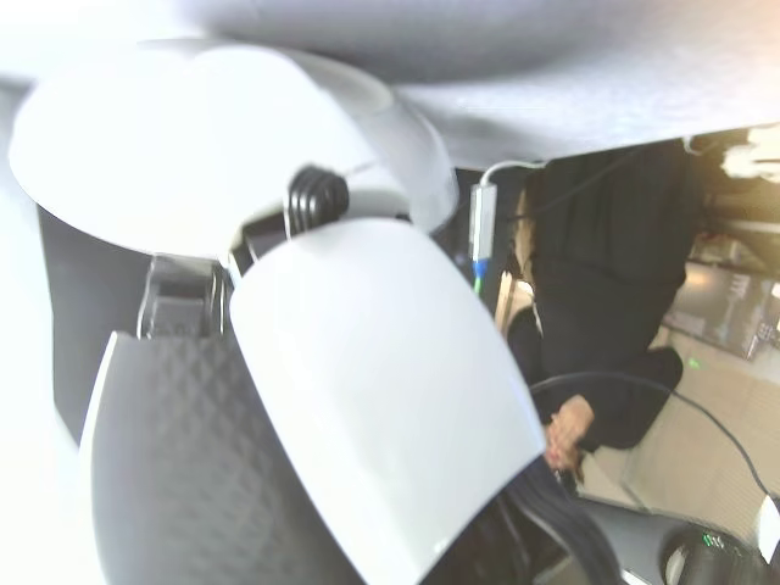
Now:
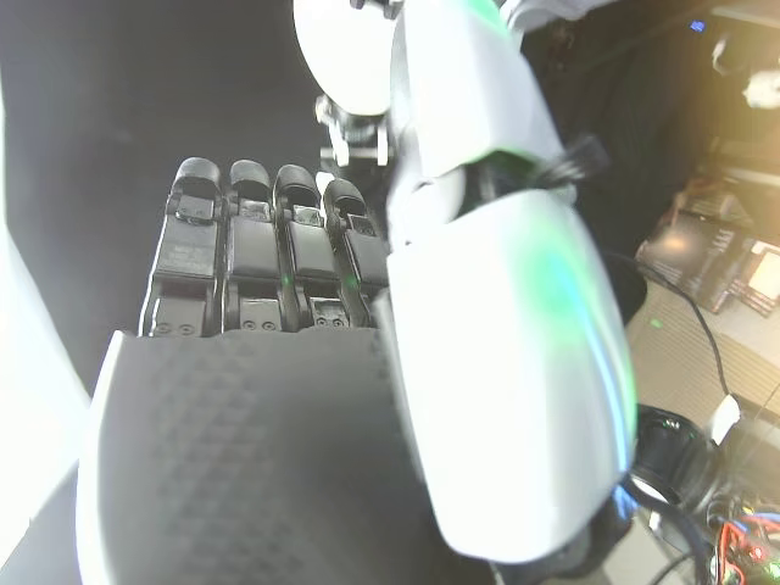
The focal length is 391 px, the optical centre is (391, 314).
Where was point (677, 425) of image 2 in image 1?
[720, 543]
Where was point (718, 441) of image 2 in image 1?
[767, 558]
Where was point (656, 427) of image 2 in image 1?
[699, 545]
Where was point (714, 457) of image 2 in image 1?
[764, 578]
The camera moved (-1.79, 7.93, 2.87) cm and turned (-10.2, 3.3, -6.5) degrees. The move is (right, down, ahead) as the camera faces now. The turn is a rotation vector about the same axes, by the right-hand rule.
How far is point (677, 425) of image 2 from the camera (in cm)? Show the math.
Match in image 1: (720, 543)
Lens distortion: too large to triangulate
Estimated depth ≈ 40.3 cm
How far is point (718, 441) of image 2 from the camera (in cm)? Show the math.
Match in image 1: (767, 558)
Lens distortion: too large to triangulate
Estimated depth ≈ 38.5 cm
